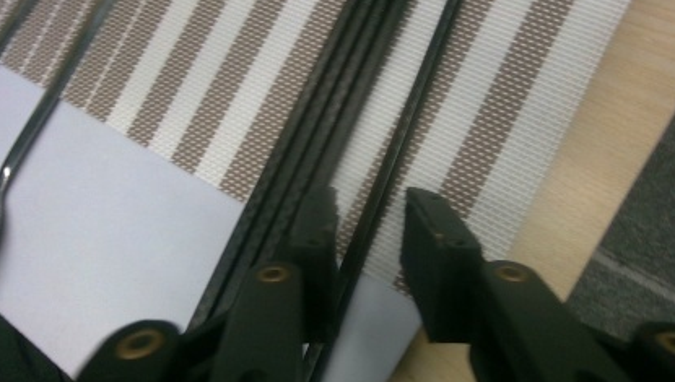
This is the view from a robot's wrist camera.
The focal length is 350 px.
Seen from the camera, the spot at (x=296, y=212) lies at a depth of 4.5 in.
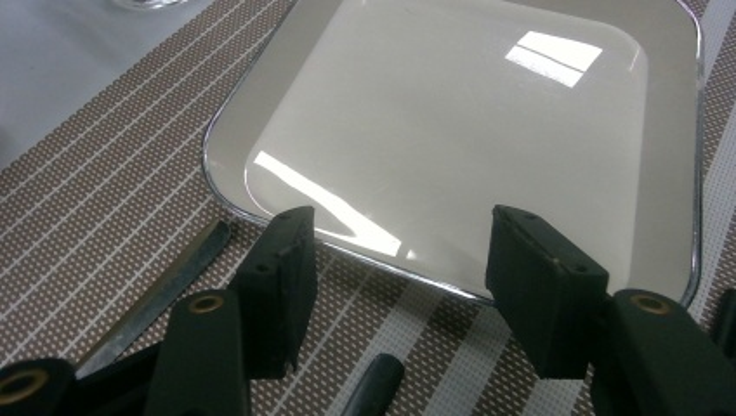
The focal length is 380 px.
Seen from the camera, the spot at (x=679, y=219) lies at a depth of 4.9 in.
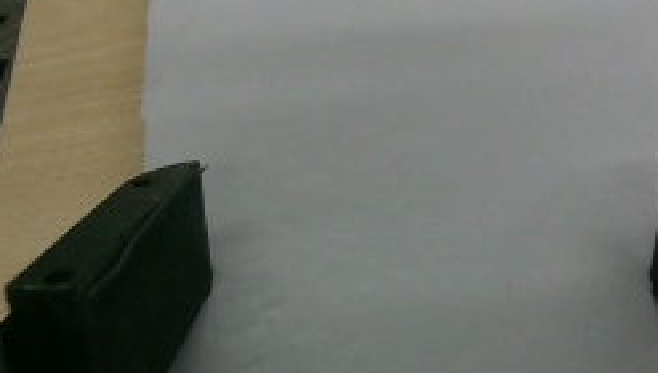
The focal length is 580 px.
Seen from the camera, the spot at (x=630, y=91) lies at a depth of 4.0 in.
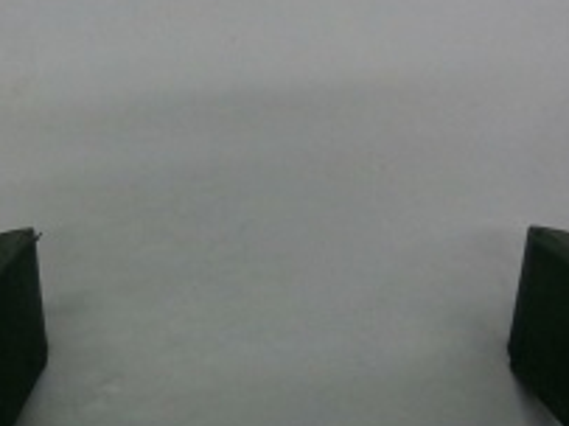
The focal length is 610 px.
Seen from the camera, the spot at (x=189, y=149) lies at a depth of 4.4 in.
